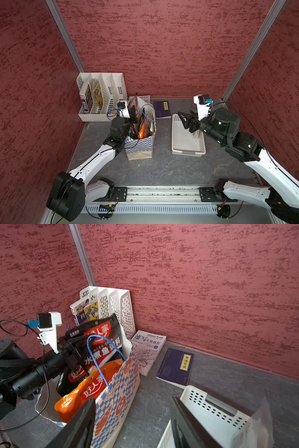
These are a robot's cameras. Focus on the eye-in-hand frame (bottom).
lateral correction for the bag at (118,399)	Left.
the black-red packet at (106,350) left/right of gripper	Left.
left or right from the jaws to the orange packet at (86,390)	Left.
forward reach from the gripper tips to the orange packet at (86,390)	14.6 centimeters.
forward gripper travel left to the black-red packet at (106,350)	26.7 centimeters.
